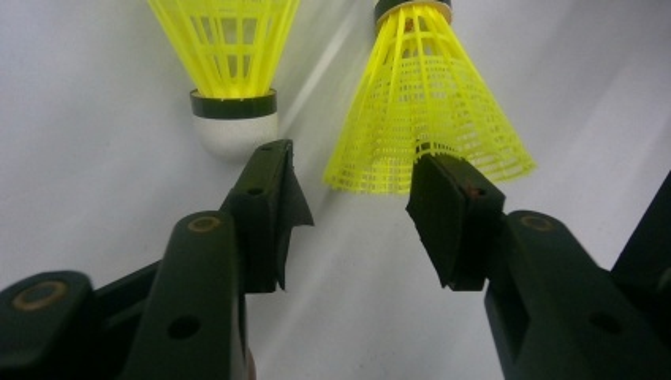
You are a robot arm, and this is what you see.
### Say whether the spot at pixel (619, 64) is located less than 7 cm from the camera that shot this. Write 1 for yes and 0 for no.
0

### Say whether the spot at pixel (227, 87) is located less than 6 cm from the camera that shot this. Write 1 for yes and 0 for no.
0

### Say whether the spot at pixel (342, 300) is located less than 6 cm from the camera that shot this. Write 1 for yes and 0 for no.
0

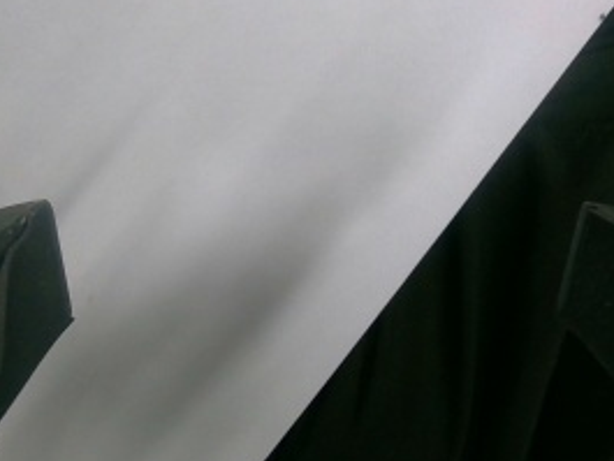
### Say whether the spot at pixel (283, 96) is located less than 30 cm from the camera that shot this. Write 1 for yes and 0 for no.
1

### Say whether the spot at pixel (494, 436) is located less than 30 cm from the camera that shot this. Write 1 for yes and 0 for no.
1

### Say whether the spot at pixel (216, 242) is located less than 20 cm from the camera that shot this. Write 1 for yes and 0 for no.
1

